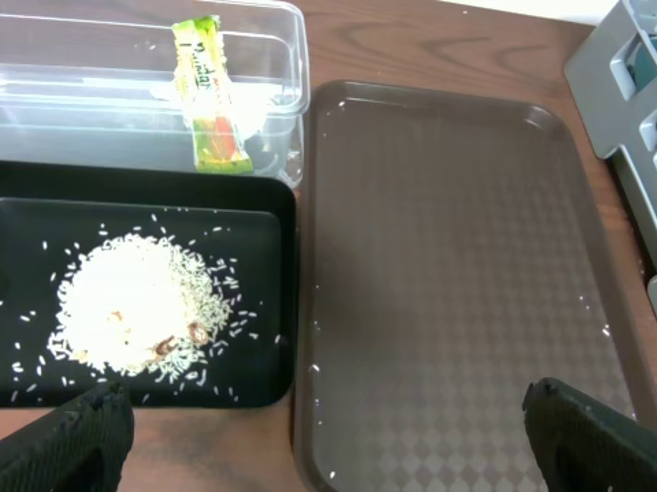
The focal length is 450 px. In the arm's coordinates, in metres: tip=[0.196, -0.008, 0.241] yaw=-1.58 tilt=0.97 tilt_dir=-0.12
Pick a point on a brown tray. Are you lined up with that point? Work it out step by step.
Brown tray: at (464, 302)
Where the gripper would land if it went straight down: (266, 463)
Error right in the image ≈ 0.164 m
Error up in the image ≈ 0.132 m
Image right, in the arm's axes = (cos(yaw), sin(yaw)) = (cos(-1.58), sin(-1.58)) = (-0.009, -1.000)
Image up, in the arm's axes = (-sin(yaw), cos(yaw)) = (1.000, -0.009)
Move = error right · image right + error up · image up = 0.164 · (-0.009, -1.000) + 0.132 · (1.000, -0.009) = (0.131, -0.165) m
Goal = tip + move = (0.196, -0.008) + (0.131, -0.165) = (0.327, -0.173) m
Length of the move = √(0.131² + (-0.165)²) = 0.211 m
Lined up (within 0.02 m)? 0.211 ≥ 0.02, so no
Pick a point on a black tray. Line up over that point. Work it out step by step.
Black tray: at (11, 205)
Where the gripper would land if it went straight down: (266, 463)
Error right in the image ≈ -0.230 m
Error up in the image ≈ 0.191 m
Image right, in the arm's axes = (cos(yaw), sin(yaw)) = (cos(-1.58), sin(-1.58)) = (-0.009, -1.000)
Image up, in the arm's axes = (-sin(yaw), cos(yaw)) = (1.000, -0.009)
Move = error right · image right + error up · image up = -0.230 · (-0.009, -1.000) + 0.191 · (1.000, -0.009) = (0.193, 0.228) m
Goal = tip + move = (0.196, -0.008) + (0.193, 0.228) = (0.389, 0.220) m
Length of the move = √(0.193² + 0.228²) = 0.299 m
Lined up before moving (within 0.02 m)? 0.299 ≥ 0.02, so no
